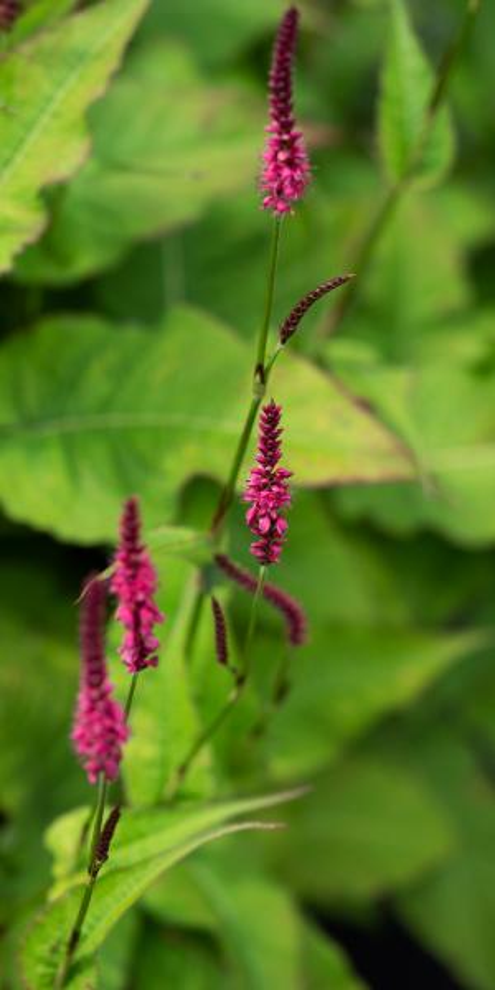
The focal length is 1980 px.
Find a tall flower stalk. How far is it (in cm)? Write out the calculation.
Position in the image: (136, 598)
Opposite edges: (127, 716), (131, 499)
Size in the image = √((131 − 127)² + (716 − 499)²) = 217 px
Actual size ≈ 6.7 cm
Distance from the camera = focal length × actual size ÷ size in the image = 1980 × 6.7 ÷ 217 = 61.1 cm
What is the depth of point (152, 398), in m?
0.973
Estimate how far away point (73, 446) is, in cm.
96.5
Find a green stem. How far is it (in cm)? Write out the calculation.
Position in the image: (246, 426)
Opposite edges: (190, 650), (279, 221)
Size in the image = √((279 − 190)² + (650 − 221)²) = 438 px
Actual size ≈ 16.3 cm
Distance from the camera = focal length × actual size ÷ size in the image = 1980 × 16.3 ÷ 438 = 73.7 cm
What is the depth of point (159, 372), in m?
0.982
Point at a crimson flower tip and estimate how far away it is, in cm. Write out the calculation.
Position in the image: (268, 489)
Opposite edges: (266, 565), (271, 400)
Size in the image = √((271 − 266)² + (565 − 400)²) = 165 px
Actual size ≈ 5.1 cm
Distance from the camera = focal length × actual size ÷ size in the image = 1980 × 5.1 ÷ 165 = 61.2 cm
